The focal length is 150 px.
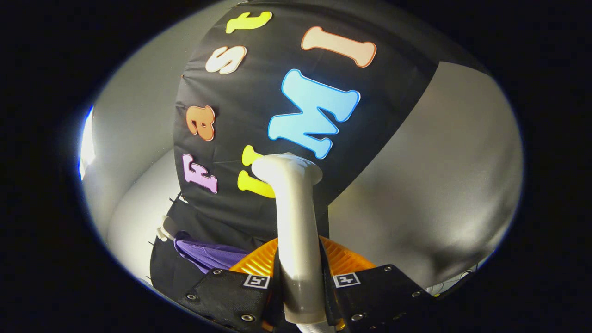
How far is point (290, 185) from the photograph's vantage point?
13.1cm

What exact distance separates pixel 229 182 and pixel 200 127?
0.412m

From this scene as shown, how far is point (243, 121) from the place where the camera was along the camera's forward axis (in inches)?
23.68

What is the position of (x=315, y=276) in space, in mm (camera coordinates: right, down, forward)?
(11, 82, 80)

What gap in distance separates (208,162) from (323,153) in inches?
25.87

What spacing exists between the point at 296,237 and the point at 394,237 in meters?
0.192

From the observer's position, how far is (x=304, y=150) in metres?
0.628

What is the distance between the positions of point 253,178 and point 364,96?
0.680 meters

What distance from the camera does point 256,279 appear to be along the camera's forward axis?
63mm

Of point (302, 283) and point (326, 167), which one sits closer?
point (302, 283)

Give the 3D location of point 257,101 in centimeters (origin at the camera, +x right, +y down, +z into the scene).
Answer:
(-17.2, -32.9, 53.3)

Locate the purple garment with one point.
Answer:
(208, 254)

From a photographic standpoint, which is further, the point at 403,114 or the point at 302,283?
the point at 403,114

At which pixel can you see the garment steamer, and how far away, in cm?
[296, 222], 11.1 cm

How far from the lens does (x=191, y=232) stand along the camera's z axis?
0.928 metres

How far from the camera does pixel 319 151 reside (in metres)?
0.616

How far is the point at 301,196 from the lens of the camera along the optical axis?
0.413 feet

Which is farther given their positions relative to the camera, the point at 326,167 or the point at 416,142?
the point at 326,167

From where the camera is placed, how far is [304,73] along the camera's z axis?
43.2 centimetres
